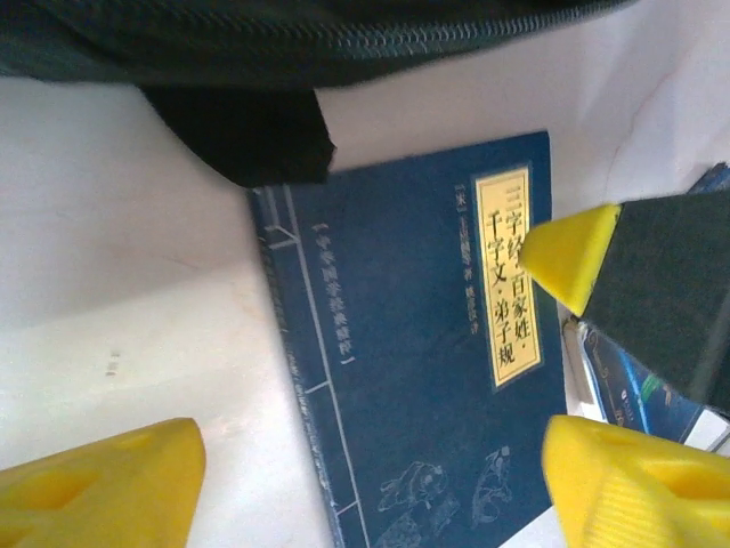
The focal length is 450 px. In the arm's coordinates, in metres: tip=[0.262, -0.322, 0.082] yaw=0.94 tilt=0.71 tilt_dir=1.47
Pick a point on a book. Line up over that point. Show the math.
Book: pixel (422, 339)
Going straight down, the gripper lands at: (257, 366)
Gap right in the image ~ 0.063 m
Gap up in the image ~ 0.000 m
Image right, in the arm's axes = (cos(yaw), sin(yaw)) = (cos(0.94), sin(0.94)) = (0.590, 0.808)
Image up, in the arm's axes = (-sin(yaw), cos(yaw)) = (-0.808, 0.590)
Move = gap right * image right + gap up * image up = 0.063 * (0.590, 0.808) + 0.000 * (-0.808, 0.590) = (0.037, 0.051) m
Goal = tip + move = (0.262, -0.322) + (0.037, 0.051) = (0.299, -0.271) m
Distance to move = sqrt(0.037**2 + 0.051**2) = 0.063 m
Lined up already (within 0.02 m)? 0.063 >= 0.02, so no
